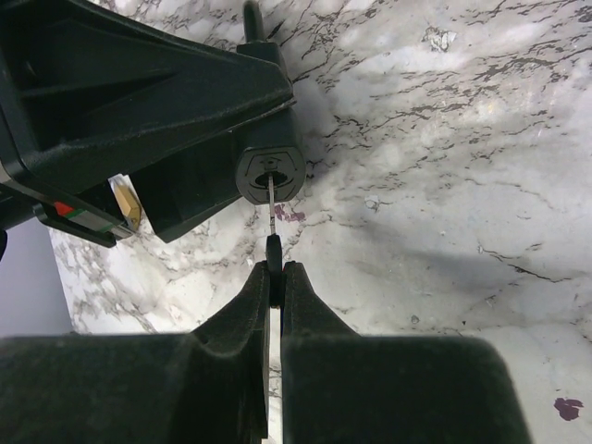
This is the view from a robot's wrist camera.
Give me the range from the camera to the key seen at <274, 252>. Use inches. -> approximately 5.4 inches
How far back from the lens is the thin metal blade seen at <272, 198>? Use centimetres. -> approximately 15.5 centimetres
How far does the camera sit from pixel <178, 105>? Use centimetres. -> approximately 11.8 centimetres
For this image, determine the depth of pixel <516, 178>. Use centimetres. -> approximately 12.5 centimetres
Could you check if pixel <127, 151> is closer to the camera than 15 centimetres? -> yes
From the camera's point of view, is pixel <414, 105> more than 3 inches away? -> yes
